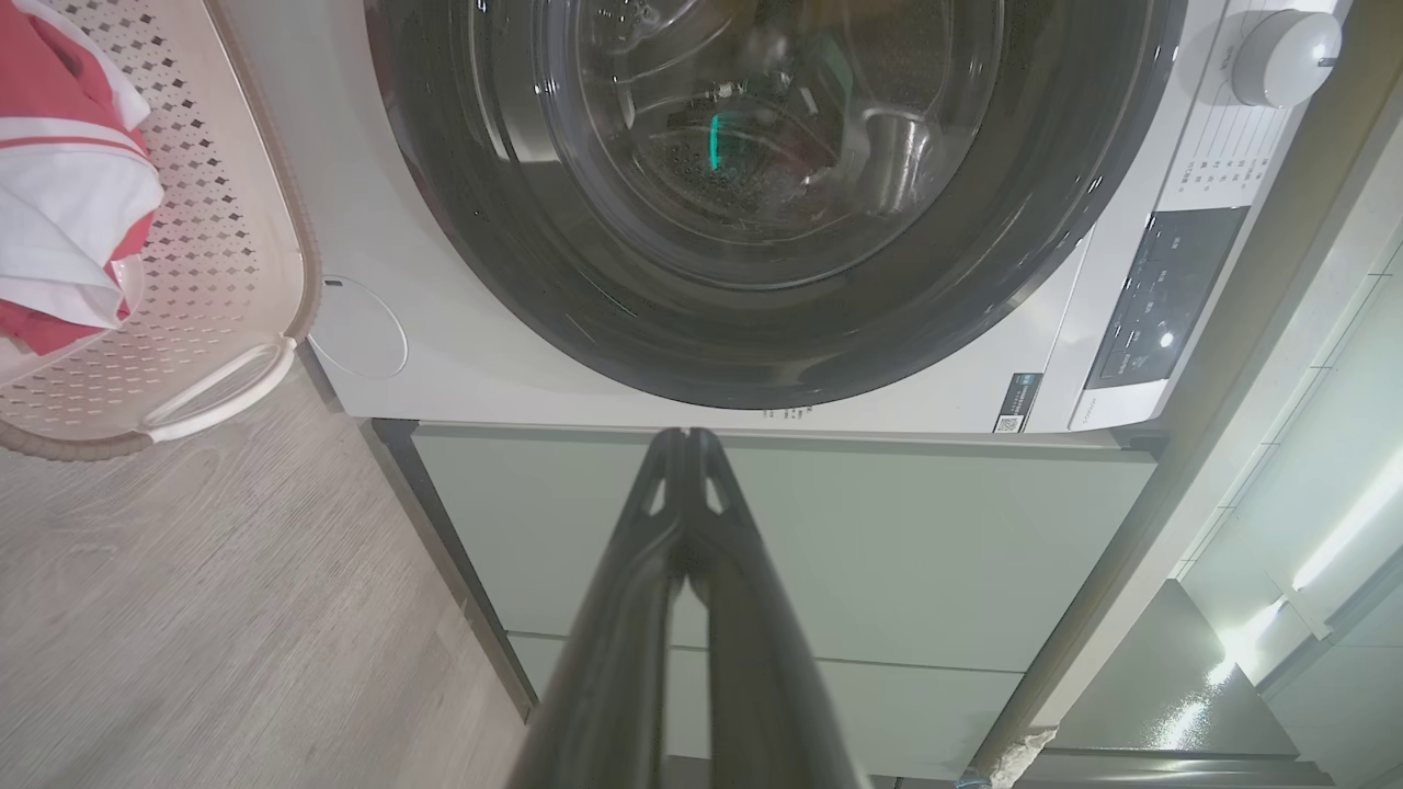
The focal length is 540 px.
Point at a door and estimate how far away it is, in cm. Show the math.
Position in the image: (988, 308)
Opposite edges: (426, 204), (1107, 204)
Size in pixels = 1107 - 426 = 681 px
True size ≈ 48.1 cm
Depth = focal length × true size / size in pixels = 540 × 48.1 / 681 = 38.1 cm
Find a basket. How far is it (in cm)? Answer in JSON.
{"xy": [235, 264], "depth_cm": 40.7}
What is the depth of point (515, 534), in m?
0.728
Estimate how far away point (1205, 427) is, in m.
0.495
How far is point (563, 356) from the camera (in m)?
0.523
